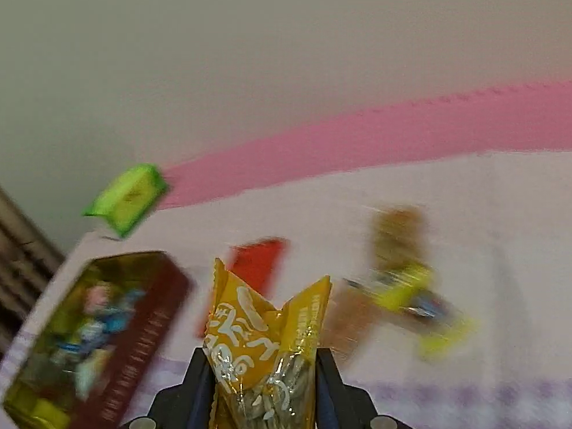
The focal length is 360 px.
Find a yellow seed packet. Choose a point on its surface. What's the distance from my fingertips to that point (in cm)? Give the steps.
Where the fingertips would meet: at (266, 366), depth ≈ 12.9 cm
Yellow seed packet: at (259, 349), depth ≈ 10.3 cm
Forward = object depth − fingertip depth = 10.3 − 12.9 = -2.6 cm
Right of the fingertips ≈ -0.2 cm
Down from the fingertips ≈ -1.3 cm
Straight-line distance = √(forward² + right² + down²) = √((-2.6)² + (-0.2)² + (-1.3)²) = 2.9 cm
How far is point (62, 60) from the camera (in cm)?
51.9
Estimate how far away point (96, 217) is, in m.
0.55
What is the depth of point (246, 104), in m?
0.52
